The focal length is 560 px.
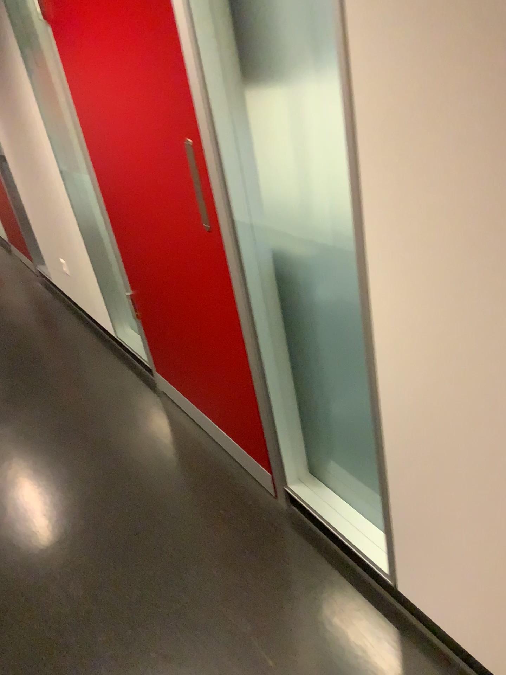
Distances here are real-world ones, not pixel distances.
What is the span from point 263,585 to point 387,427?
698mm

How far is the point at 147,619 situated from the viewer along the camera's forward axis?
4.96 ft

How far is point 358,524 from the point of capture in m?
1.51

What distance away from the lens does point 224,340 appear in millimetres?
1668

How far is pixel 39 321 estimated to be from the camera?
11.6 feet

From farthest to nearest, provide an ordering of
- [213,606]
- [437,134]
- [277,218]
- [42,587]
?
[42,587], [213,606], [277,218], [437,134]

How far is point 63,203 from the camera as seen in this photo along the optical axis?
275 cm

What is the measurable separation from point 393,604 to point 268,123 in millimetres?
1205

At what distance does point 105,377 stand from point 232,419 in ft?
3.61

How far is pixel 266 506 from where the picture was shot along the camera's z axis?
1.80 meters

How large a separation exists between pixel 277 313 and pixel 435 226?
0.72 m

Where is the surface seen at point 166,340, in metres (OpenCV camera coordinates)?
(-0.33, 0.04, 2.18)

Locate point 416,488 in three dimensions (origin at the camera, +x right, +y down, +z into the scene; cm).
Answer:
(33, 32, 112)

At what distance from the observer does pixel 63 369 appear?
2.91 meters

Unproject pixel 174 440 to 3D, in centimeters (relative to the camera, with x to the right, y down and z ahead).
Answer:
(-31, 44, 221)

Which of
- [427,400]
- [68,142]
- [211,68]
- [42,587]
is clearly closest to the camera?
[427,400]

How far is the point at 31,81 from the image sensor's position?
93.7 inches

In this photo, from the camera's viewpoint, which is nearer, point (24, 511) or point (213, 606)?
point (213, 606)

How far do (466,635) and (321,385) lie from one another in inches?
25.3

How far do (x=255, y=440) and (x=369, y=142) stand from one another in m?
1.15

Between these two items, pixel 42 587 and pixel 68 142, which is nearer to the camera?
pixel 42 587

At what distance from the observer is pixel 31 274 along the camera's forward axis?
14.6 ft

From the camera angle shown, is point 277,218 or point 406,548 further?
point 277,218
